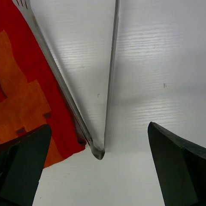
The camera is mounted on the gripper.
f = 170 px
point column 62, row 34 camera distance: 225 mm
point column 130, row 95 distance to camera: 235 mm
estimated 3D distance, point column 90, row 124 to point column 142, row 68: 108 mm
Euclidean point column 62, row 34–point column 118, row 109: 126 mm
